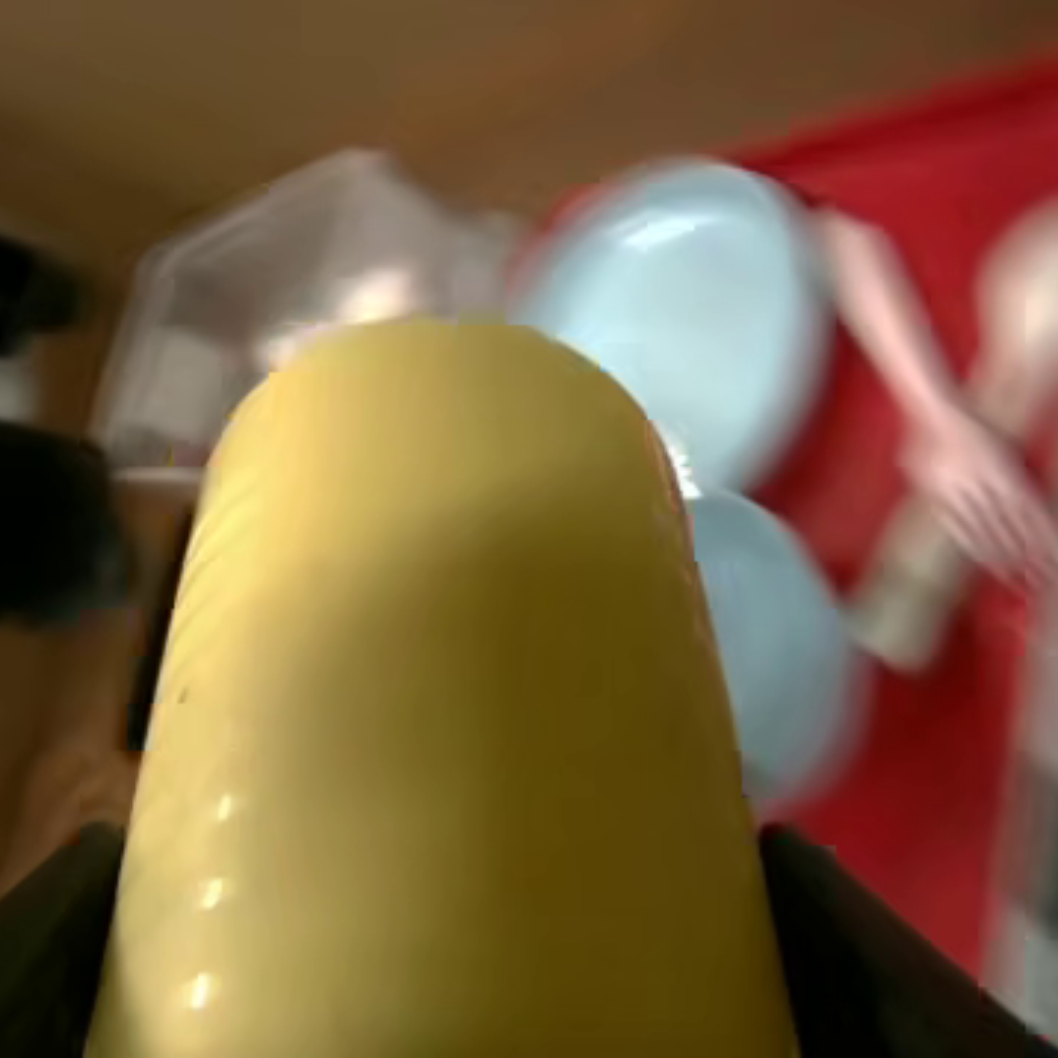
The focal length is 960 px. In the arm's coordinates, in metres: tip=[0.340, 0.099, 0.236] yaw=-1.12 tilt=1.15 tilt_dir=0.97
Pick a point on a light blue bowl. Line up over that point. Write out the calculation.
Light blue bowl: at (790, 660)
Where the gripper would land: (447, 875)
Gap right in the image ≈ -0.066 m, ignoring height (the point only appears right of the landing spot because of the viewpoint)
Gap up in the image ≈ 0.090 m
Image right, in the arm's axes = (cos(yaw), sin(yaw)) = (cos(-1.12), sin(-1.12)) = (0.436, -0.900)
Image up, in the arm's axes = (-sin(yaw), cos(yaw)) = (0.900, 0.436)
Move = gap right * image right + gap up * image up = -0.066 * (0.436, -0.900) + 0.090 * (0.900, 0.436) = (0.052, 0.099) m
Goal = tip + move = (0.340, 0.099) + (0.052, 0.099) = (0.392, 0.198) m
Distance to move = sqrt(0.052^2 + 0.099^2) = 0.112 m
Lined up before the move (within 0.02 m)? 0.112 >= 0.02, so no
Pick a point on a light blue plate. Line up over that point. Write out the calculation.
Light blue plate: at (672, 288)
Where the gripper would land: (447, 875)
Gap right in the image ≈ -0.111 m, ignoring height (the point only appears right of the landing spot because of the viewpoint)
Gap up in the image ≈ 0.288 m
Image right, in the arm's axes = (cos(yaw), sin(yaw)) = (cos(-1.12), sin(-1.12)) = (0.436, -0.900)
Image up, in the arm's axes = (-sin(yaw), cos(yaw)) = (0.900, 0.436)
Move = gap right * image right + gap up * image up = -0.111 * (0.436, -0.900) + 0.288 * (0.900, 0.436) = (0.211, 0.225) m
Goal = tip + move = (0.340, 0.099) + (0.211, 0.225) = (0.551, 0.324) m
Distance to move = sqrt(0.211^2 + 0.225^2) = 0.308 m
Lined up before the move (within 0.02 m)? 0.308 >= 0.02, so no
